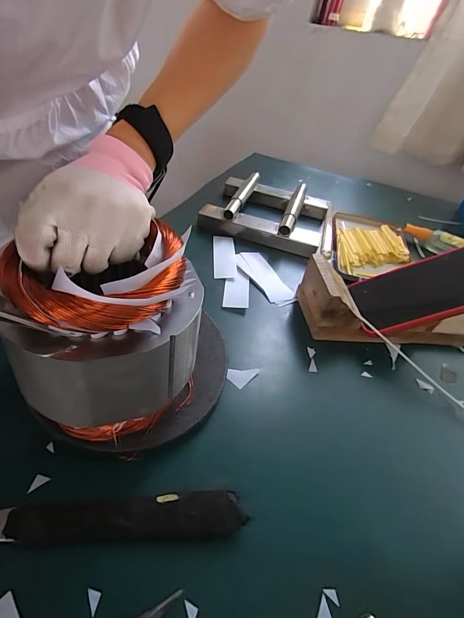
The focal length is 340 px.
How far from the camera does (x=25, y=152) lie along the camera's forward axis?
0.251 metres

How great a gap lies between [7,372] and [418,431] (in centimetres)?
39.4

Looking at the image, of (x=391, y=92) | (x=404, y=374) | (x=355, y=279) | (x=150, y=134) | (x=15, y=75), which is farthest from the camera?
(x=391, y=92)

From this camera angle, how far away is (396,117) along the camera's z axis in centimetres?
78.9

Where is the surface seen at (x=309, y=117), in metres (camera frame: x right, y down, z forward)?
(0.236, -0.614, 1.061)

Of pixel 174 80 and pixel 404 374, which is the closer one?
pixel 174 80

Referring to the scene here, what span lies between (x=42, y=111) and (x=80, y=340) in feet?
0.626

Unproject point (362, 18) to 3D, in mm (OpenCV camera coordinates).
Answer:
(355, -814, 927)

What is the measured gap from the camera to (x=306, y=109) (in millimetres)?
1056

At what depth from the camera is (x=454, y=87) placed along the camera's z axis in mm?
865

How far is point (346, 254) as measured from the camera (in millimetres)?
543

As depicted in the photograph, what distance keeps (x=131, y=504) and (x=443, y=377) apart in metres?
0.348

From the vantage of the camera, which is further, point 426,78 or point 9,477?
point 426,78

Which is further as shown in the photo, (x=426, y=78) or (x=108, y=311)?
(x=426, y=78)

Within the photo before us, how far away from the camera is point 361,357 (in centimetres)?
41.2

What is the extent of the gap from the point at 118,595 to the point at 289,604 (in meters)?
0.109

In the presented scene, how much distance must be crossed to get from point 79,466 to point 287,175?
71.2 cm

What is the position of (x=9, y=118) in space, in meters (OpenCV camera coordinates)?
(-0.175, -0.150, 0.231)

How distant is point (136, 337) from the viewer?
22.0cm

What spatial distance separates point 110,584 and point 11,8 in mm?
339

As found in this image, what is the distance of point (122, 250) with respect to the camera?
241mm

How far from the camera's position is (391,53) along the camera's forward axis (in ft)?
3.009

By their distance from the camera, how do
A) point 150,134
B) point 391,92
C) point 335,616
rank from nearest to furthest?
point 335,616, point 150,134, point 391,92
